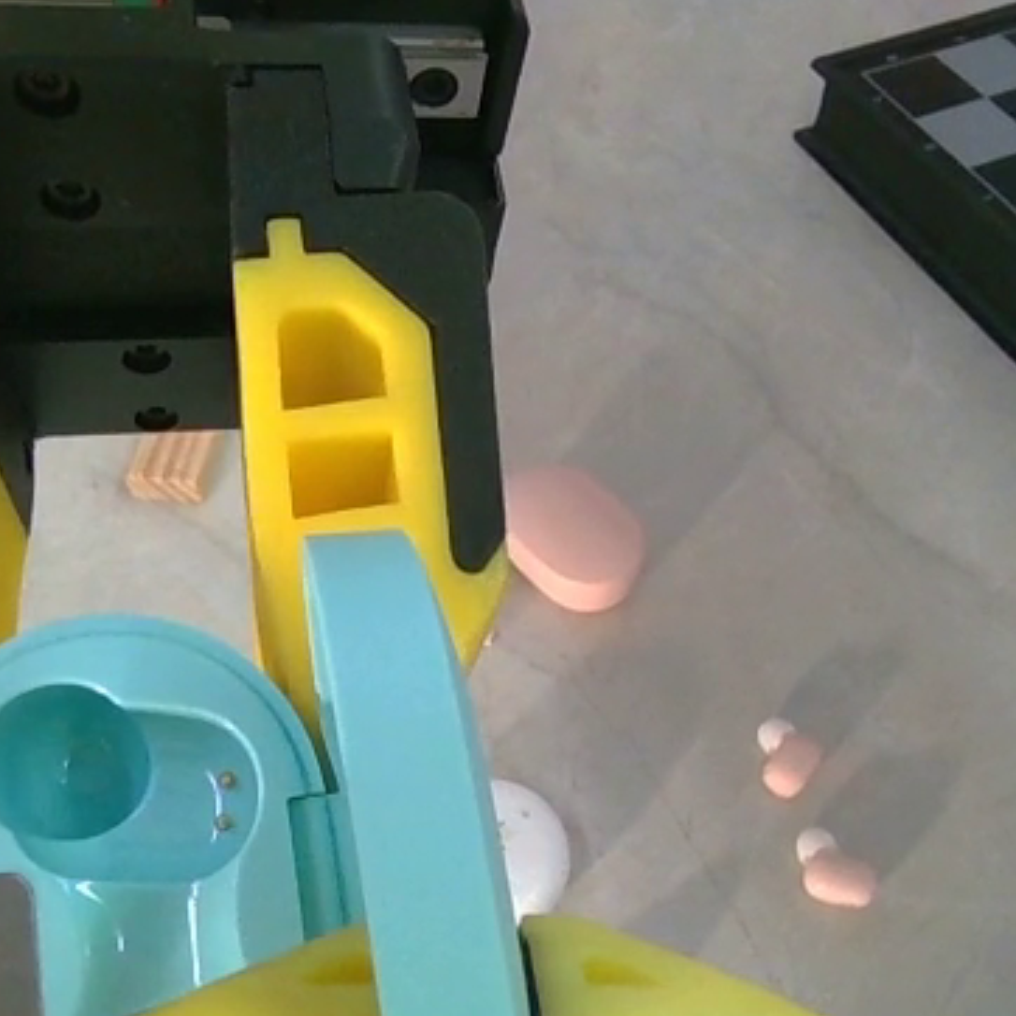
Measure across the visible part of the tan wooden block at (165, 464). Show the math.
Physical span ≈ 3.0 cm
Endpoints: (134, 462), (210, 468)
Apparent span = √((210 - 134)² + (468 - 462)²) = 76 px
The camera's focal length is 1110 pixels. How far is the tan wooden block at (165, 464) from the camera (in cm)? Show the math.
Depth = focal length × physical span / apparent span = 1110 × 3.0 / 76 = 43.8 cm
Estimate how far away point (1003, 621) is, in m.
0.400
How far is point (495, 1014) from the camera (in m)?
0.062
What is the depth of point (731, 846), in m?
0.356
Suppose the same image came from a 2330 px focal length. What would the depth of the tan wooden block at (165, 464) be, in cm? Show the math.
Depth = focal length × physical span / apparent span = 2330 × 3.0 / 76 = 92.0 cm
